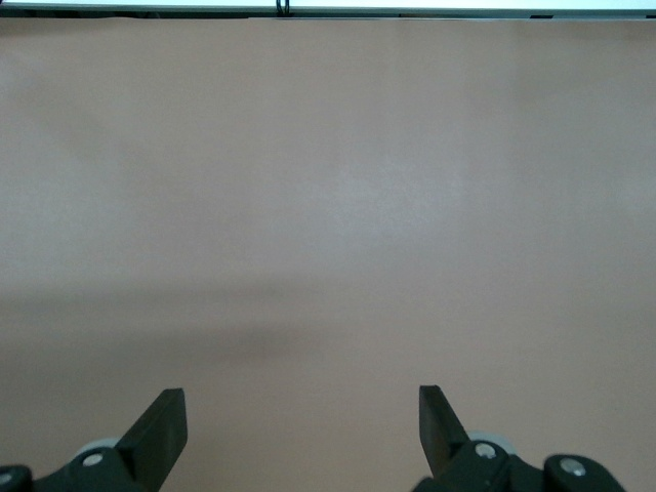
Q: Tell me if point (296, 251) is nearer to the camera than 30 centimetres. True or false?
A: False.
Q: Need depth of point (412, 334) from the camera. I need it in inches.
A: 25.4 inches.
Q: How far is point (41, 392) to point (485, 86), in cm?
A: 86.4 centimetres.
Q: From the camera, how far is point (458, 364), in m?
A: 0.651 metres.
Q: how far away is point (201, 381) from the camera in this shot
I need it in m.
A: 0.635 metres.
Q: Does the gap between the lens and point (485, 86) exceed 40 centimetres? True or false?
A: True.
